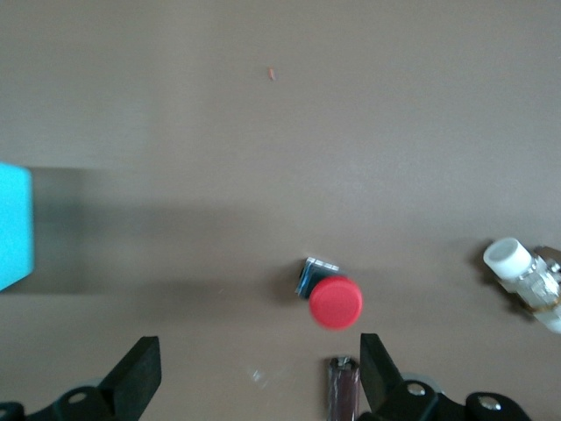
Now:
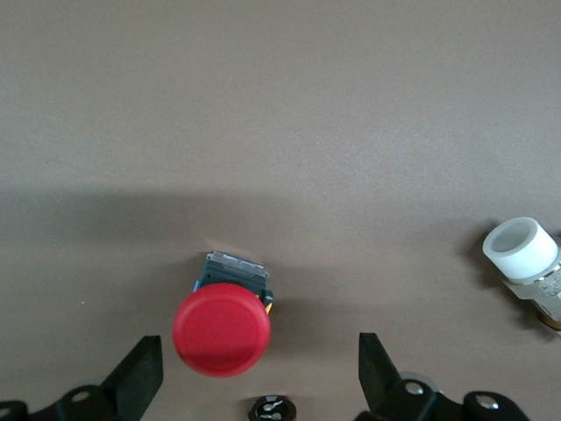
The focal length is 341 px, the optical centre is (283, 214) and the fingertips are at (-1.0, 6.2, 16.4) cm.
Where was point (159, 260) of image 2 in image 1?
[271, 264]
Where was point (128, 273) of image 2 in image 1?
[251, 273]
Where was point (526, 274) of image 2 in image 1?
[511, 276]
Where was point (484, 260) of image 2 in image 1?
[484, 266]
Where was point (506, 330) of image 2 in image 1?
[499, 314]
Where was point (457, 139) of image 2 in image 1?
[466, 182]
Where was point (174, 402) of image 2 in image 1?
[277, 359]
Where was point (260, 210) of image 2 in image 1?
[337, 230]
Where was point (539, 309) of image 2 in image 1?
[521, 299]
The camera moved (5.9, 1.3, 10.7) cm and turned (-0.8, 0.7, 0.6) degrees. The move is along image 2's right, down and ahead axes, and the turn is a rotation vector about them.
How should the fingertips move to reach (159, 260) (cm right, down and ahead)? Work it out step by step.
In image 1: (271, 264)
Lens distortion: small
Without the rotation = (271, 264) rotated by (0.8, -0.7, -0.6) degrees = (267, 259)
Parallax in x = 267 - 159 = 108 px
Pixels from centre = 267 - 283 = -16 px
Depth = (focal length × move right - pixels from centre × move ahead) / parallax = (341 × 5.9 - (-16) × 10.7) / 108 = (2011.9 - (-171.2)) / 108 = 2183.1 / 108 = 20.2 cm
Right of the camera = (x - centre x) × depth / focal length = (159 - 283) × 20.2 / 341 = -7.3 cm
Down from the camera = (y - centre y) × depth / focal length = (260 - 214) × 20.2 / 341 = 2.7 cm
Offset = (right, down, depth) - fingertips = (-7.3, 2.7, 20.2) - (-1.0, 6.2, 16.4) = (-6.3, -3.5, 3.8) cm
Would closing now pinch that exact spot? no
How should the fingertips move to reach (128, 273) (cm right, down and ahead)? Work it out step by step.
In image 1: (251, 273)
Lens distortion: small
Without the rotation = (251, 273) rotated by (0.8, -0.7, -0.6) degrees = (247, 269)
Parallax in x = 247 - 128 = 119 px
Pixels from centre = 247 - 283 = -36 px
Depth = (focal length × move right - pixels from centre × move ahead) / parallax = (341 × 5.9 - (-36) × 10.7) / 119 = (2011.9 - (-385.2)) / 119 = 2397.1 / 119 = 20.1 cm
Right of the camera = (x - centre x) × depth / focal length = (128 - 283) × 20.1 / 341 = -9.1 cm
Down from the camera = (y - centre y) × depth / focal length = (273 - 214) × 20.1 / 341 = 3.5 cm
Offset = (right, down, depth) - fingertips = (-9.1, 3.5, 20.1) - (-1.0, 6.2, 16.4) = (-8.1, -2.7, 3.7) cm
Would closing now pinch that exact spot? no
